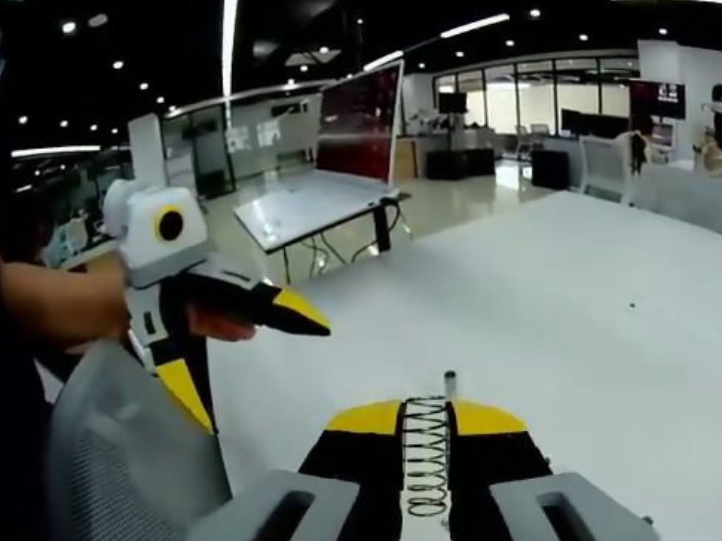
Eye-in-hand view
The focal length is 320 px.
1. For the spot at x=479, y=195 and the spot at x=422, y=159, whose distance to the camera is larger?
I think the spot at x=422, y=159.
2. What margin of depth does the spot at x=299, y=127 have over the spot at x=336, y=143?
14.8 ft.
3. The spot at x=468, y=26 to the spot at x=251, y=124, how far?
13.2 ft or so.
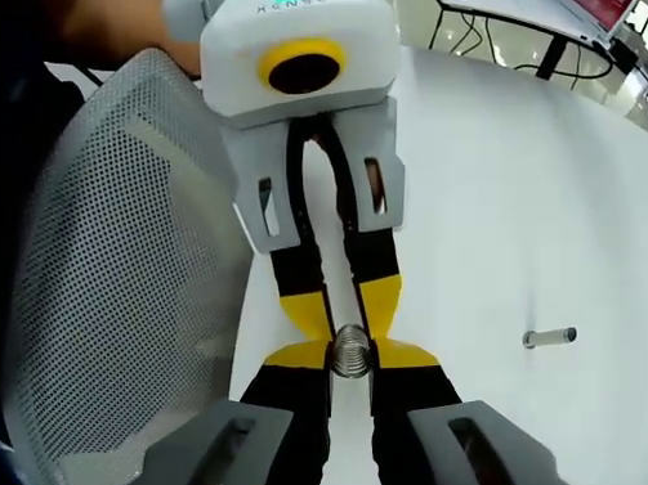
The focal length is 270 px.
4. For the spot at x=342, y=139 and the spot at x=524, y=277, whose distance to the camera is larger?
I think the spot at x=524, y=277.
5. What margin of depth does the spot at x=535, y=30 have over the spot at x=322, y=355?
0.2 ft.
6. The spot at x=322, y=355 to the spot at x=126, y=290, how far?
0.5 ft or so.
